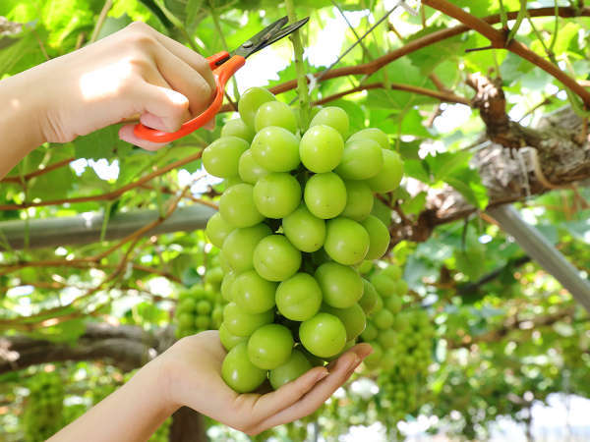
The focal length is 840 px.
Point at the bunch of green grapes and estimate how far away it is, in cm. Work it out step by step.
Position in the image: (294, 235)
Edges: (279, 385), (324, 108)
Span in the image = sqrt((324 - 279)^2 + (385 - 108)^2) = 281 px
True span: about 17.3 cm
Distance from the camera = focal length * true span / span in the image = 840 * 17.3 / 281 = 51.7 cm
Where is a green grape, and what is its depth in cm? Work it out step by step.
Position in the image: (275, 149)
Edges: (255, 137), (298, 163)
Span in the image = sqrt((298 - 255)^2 + (163 - 137)^2) = 50 px
True span: about 3.0 cm
Distance from the camera = focal length * true span / span in the image = 840 * 3.0 / 50 = 50.4 cm
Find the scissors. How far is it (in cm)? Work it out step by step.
Position in the image: (221, 78)
Edges: (150, 140), (308, 17)
Span in the image = sqrt((308 - 150)^2 + (140 - 17)^2) = 200 px
True span: about 13.7 cm
Distance from the camera = focal length * true span / span in the image = 840 * 13.7 / 200 = 57.5 cm
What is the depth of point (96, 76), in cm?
50.3
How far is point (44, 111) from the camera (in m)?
0.517
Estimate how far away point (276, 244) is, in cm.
50.5
